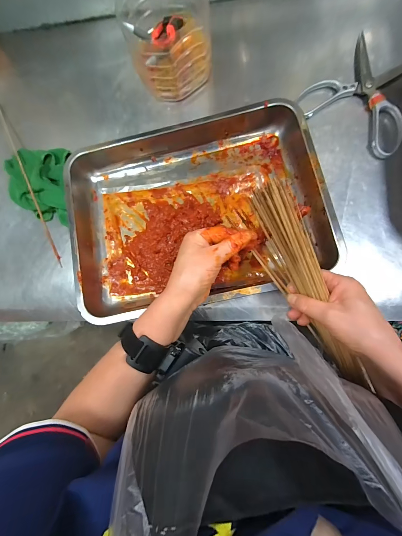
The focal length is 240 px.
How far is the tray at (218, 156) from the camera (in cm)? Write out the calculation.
Edge pixels: (71, 254), (327, 186)
Physical span: about 42.8 cm
Apparent span = sqrt((327 - 71)^2 + (254 - 186)^2) = 265 px
Depth = focal length * physical span / apparent span = 240 * 42.8 / 265 = 38.8 cm
